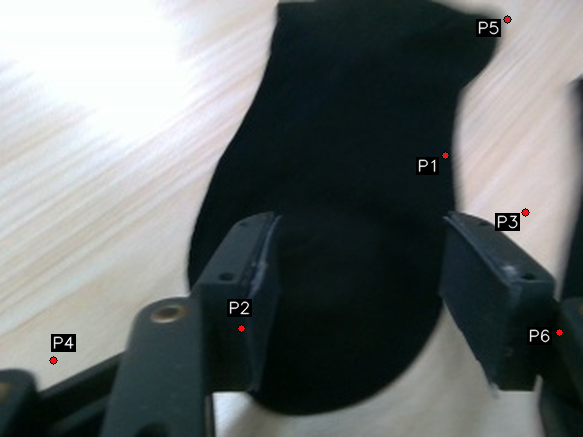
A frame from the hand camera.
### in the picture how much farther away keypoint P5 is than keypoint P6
Around 119 millimetres, I think.

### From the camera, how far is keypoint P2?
I'd say 74 millimetres.

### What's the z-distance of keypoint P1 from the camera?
139 millimetres or so.

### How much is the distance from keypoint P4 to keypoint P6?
Straight line: 122 millimetres.

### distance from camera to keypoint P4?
About 113 millimetres.

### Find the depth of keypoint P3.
Depth: 128 millimetres.

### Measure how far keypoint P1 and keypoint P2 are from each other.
I'd say 101 millimetres.

